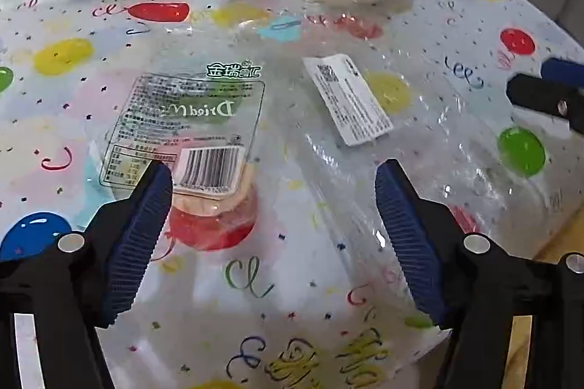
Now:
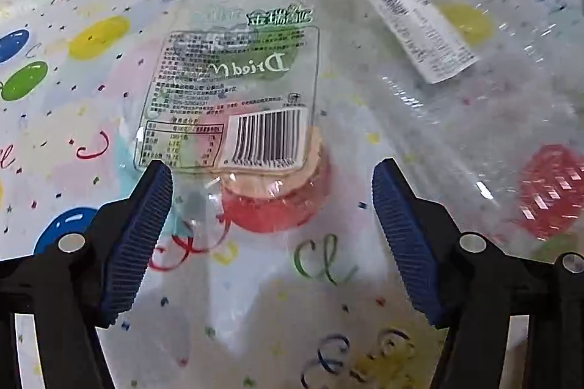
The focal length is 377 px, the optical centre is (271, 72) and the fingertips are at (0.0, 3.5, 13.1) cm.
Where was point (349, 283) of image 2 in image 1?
[267, 297]
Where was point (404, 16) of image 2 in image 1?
[335, 84]
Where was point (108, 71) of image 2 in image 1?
[72, 91]
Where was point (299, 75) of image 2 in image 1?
[242, 121]
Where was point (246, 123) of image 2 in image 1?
[195, 155]
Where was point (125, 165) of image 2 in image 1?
[91, 180]
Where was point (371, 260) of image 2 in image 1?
[284, 280]
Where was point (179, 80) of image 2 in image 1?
[145, 115]
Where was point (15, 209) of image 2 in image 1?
out of view
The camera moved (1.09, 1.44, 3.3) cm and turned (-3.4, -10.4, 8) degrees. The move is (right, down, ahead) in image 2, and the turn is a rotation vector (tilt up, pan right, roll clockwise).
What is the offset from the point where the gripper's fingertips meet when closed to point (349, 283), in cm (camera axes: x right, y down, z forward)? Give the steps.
Same point in image 1: (267, 297)
Lens distortion: too large to triangulate
Depth ≈ 11.7 cm
Right of the camera ≈ 2.8 cm
Down from the camera ≈ 7.5 cm
From the fingertips = (right, down, depth) - fingertips = (2.8, 7.5, 11.7) - (0.0, 3.5, 13.1) = (2.8, 4.0, -1.4) cm
Between the fingers? no
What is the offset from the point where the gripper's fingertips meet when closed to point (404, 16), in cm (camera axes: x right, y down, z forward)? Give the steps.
Same point in image 1: (335, 84)
Lens distortion: too large to triangulate
Depth ≈ 17.8 cm
Right of the camera ≈ 6.6 cm
Down from the camera ≈ -2.8 cm
From the fingertips = (right, down, depth) - fingertips = (6.6, -2.8, 17.8) - (0.0, 3.5, 13.1) = (6.6, -6.3, 4.7) cm
Between the fingers? no
